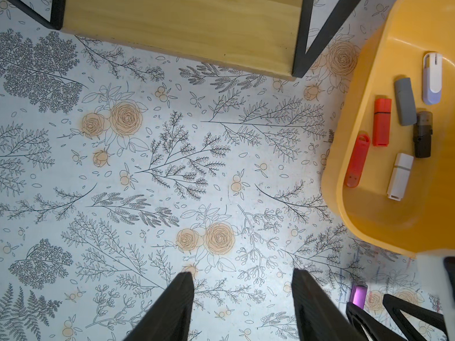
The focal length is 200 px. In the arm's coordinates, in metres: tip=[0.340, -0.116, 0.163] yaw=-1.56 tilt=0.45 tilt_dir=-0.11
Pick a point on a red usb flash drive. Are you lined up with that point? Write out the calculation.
Red usb flash drive: at (356, 162)
Going straight down, the gripper lands at: (231, 208)
Error right in the image ~ 0.154 m
Error up in the image ~ 0.052 m
Image right, in the arm's axes = (cos(yaw), sin(yaw)) = (cos(-1.56), sin(-1.56)) = (0.011, -1.000)
Image up, in the arm's axes = (-sin(yaw), cos(yaw)) = (1.000, 0.011)
Move = error right * image right + error up * image up = 0.154 * (0.011, -1.000) + 0.052 * (1.000, 0.011) = (0.054, -0.153) m
Target = tip + move = (0.340, -0.116) + (0.054, -0.153) = (0.394, -0.269) m
Distance to move = sqrt(0.054**2 + (-0.153)**2) = 0.162 m
Lined up (within 0.02 m)? 0.162 >= 0.02, so no
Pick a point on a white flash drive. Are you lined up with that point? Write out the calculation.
White flash drive: at (403, 162)
Going straight down, the gripper lands at: (231, 208)
Error right in the image ~ 0.213 m
Error up in the image ~ 0.053 m
Image right, in the arm's axes = (cos(yaw), sin(yaw)) = (cos(-1.56), sin(-1.56)) = (0.011, -1.000)
Image up, in the arm's axes = (-sin(yaw), cos(yaw)) = (1.000, 0.011)
Move = error right * image right + error up * image up = 0.213 * (0.011, -1.000) + 0.053 * (1.000, 0.011) = (0.055, -0.212) m
Target = tip + move = (0.340, -0.116) + (0.055, -0.212) = (0.395, -0.328) m
Distance to move = sqrt(0.055**2 + (-0.212)**2) = 0.219 m
Lined up (within 0.02 m)? 0.219 >= 0.02, so no
